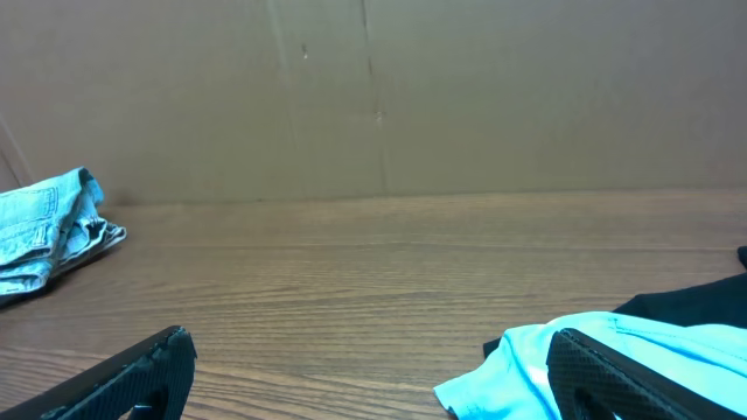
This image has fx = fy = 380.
### what correction lines the end effector up with the denim at (x=693, y=354)? horizontal and vertical
Roughly is fine.
right 24 cm and down 14 cm

### Distance from the end of the fingers to the black garment at (x=706, y=303), please. Roughly is fine.
37 cm

### Along the approach vector, what's the offset from the TCP to the denim at (x=693, y=354)? Roughly is fine.
14 cm

